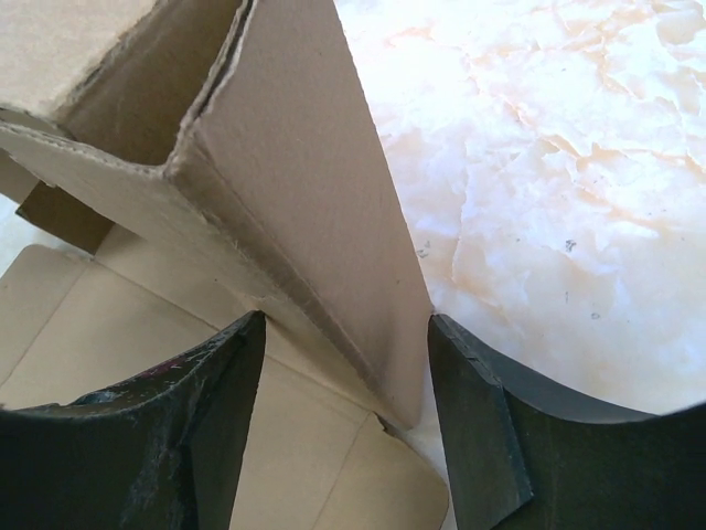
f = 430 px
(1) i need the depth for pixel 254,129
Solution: The depth is 71 mm.
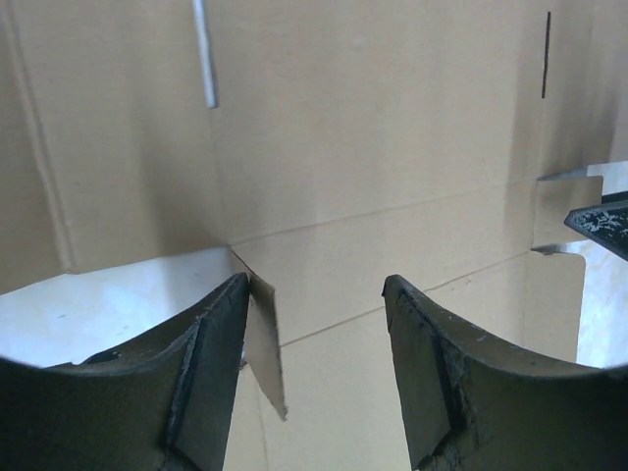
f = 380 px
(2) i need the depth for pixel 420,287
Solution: The depth is 257 mm.
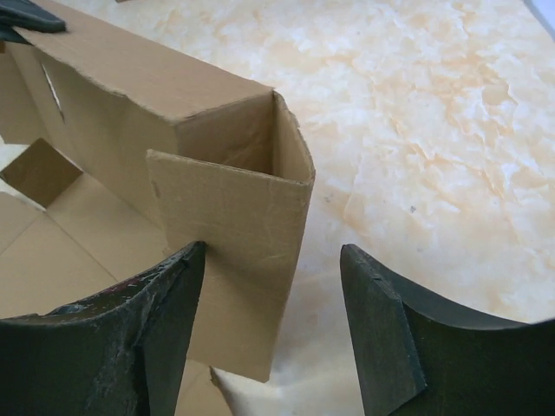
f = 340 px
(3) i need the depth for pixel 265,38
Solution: The depth is 435 mm.
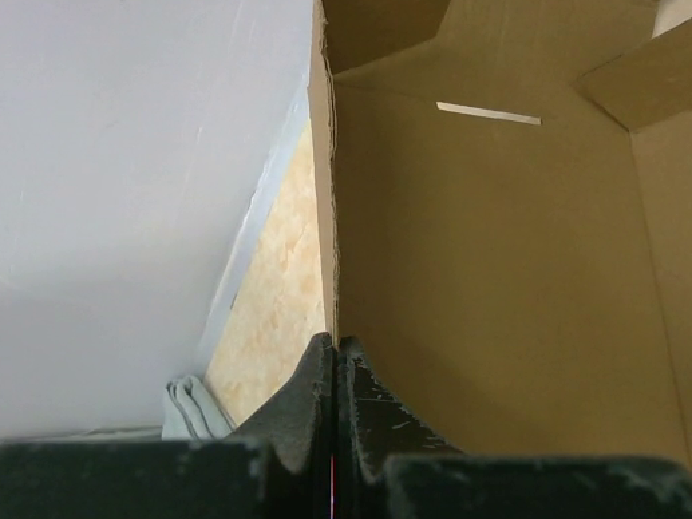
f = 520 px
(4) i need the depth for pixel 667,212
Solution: The depth is 235 mm.
